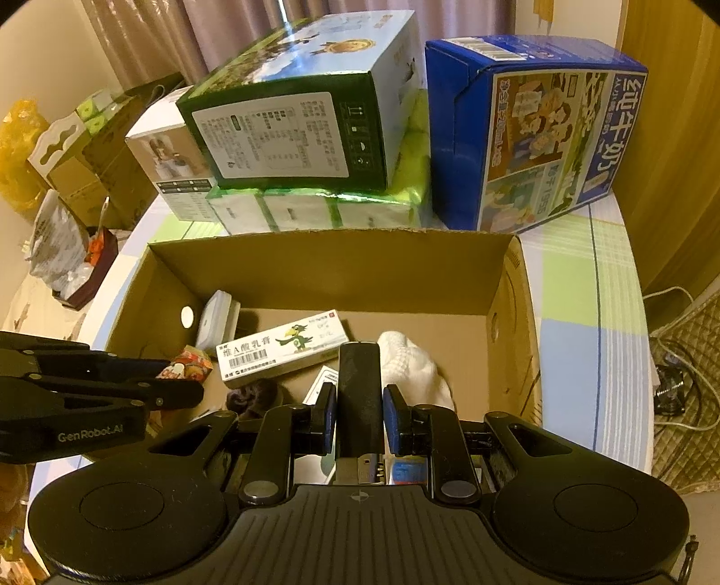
How far is point x=504, y=471 from me, looking through this camera in millimetres? Digits only.
Answer: 67
Depth estimate for point x=394, y=135, please. (in millimetres) Digits only.
Answer: 294
What is the distance between the camera and point x=424, y=270 in millimetres? Digits only.
Answer: 281
Checking: how far is point x=463, y=258 from point x=424, y=270 in millimetres? Digits only.
Answer: 37
I'm wondering how far point x=630, y=456 is from point x=272, y=366. (in millimetres) Digits only.
Answer: 378
Based on this photo, what's the distance between point x=394, y=135 and point x=446, y=264 in millimetres? Digits only.
Answer: 139
From this vantage point, how far off is point x=446, y=264 in millimetres? Digits only.
Answer: 269
What's the distance from my viewpoint to point x=630, y=456 in millimetres? Digits only.
Answer: 237
